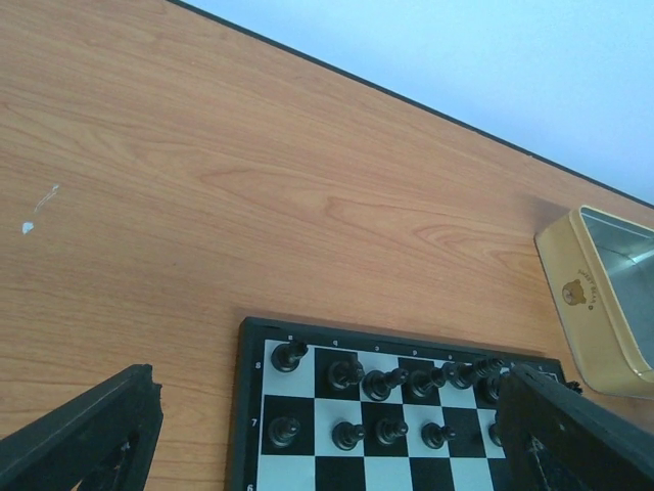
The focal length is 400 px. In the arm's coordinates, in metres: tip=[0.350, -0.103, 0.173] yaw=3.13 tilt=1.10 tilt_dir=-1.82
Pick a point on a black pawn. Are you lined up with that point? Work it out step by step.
Black pawn: at (287, 355)
Spot straight below the gripper: (205, 464)
Error right in the picture ≈ 0.032 m
Error up in the picture ≈ 0.055 m
Picture right, in the arm's axes = (cos(yaw), sin(yaw)) = (cos(3.13), sin(3.13)) = (-1.000, 0.012)
Picture up, in the arm's axes = (-sin(yaw), cos(yaw)) = (-0.012, -1.000)
Move = error right × picture right + error up × picture up = 0.032 × (-1.000, 0.012) + 0.055 × (-0.012, -1.000) = (-0.033, -0.055) m
Goal = tip + move = (0.350, -0.103) + (-0.033, -0.055) = (0.317, -0.158) m
Length of the move = √((-0.033)² + (-0.055)²) = 0.064 m
Lined up (within 0.02 m)? 0.064 ≥ 0.02, so no
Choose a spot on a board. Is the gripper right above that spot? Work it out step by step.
Board: at (468, 462)
Spot straight below the gripper: (205, 464)
Error right in the picture ≈ 0.167 m
Error up in the picture ≈ 0.008 m
Picture right, in the arm's axes = (cos(yaw), sin(yaw)) = (cos(3.13), sin(3.13)) = (-1.000, 0.012)
Picture up, in the arm's axes = (-sin(yaw), cos(yaw)) = (-0.012, -1.000)
Move = error right × picture right + error up × picture up = 0.167 × (-1.000, 0.012) + 0.008 × (-0.012, -1.000) = (-0.167, -0.006) m
Goal = tip + move = (0.350, -0.103) + (-0.167, -0.006) = (0.183, -0.109) m
Length of the move = √((-0.167)² + (-0.006)²) = 0.167 m
Lined up (within 0.02 m)? 0.167 ≥ 0.02, so no
